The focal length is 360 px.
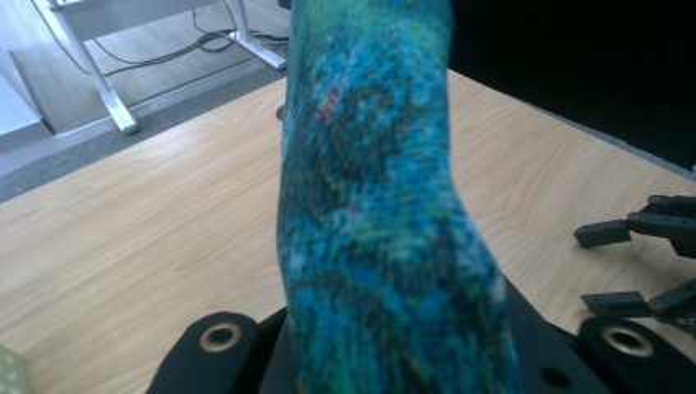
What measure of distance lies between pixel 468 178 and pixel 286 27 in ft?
6.829

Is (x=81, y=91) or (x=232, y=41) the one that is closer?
(x=81, y=91)

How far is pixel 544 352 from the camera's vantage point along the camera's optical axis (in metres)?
0.064

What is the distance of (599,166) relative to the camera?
413mm

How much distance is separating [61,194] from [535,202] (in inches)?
20.75

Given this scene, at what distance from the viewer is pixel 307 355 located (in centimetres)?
6.3

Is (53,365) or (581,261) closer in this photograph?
(53,365)

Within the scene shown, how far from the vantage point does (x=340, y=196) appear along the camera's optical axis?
0.066 metres

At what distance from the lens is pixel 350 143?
6.7 cm

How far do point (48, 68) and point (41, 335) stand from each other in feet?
7.283

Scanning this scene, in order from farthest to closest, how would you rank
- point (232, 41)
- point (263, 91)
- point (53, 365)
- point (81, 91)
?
point (232, 41) → point (81, 91) → point (263, 91) → point (53, 365)

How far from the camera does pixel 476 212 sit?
1.220 ft

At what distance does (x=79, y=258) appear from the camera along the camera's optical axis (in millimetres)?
344

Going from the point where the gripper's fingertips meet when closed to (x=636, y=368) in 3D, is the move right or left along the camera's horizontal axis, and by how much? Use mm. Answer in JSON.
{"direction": "right", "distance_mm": 40}

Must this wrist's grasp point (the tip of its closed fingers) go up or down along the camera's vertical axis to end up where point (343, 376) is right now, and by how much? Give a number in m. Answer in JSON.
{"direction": "down", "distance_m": 0.022}

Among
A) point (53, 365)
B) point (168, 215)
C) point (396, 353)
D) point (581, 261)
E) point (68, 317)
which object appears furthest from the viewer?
point (168, 215)

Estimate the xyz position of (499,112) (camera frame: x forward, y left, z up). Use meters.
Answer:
(0.484, -0.208, 0.115)

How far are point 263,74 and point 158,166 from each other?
150.2 centimetres

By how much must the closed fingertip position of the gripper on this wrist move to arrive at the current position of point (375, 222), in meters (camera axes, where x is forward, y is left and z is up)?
(-0.053, 0.005, 0.003)

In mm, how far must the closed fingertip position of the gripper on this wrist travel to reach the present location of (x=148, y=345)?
269

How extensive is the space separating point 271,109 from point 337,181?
0.464 m

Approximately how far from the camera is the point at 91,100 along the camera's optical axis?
1659 mm

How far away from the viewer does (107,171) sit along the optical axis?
1.395 feet

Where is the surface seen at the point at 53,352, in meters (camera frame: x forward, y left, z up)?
(0.286, 0.238, -0.125)

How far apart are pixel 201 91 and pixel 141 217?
1522 millimetres

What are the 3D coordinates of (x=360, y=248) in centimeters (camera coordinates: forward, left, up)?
(6.1, -0.2, -0.9)
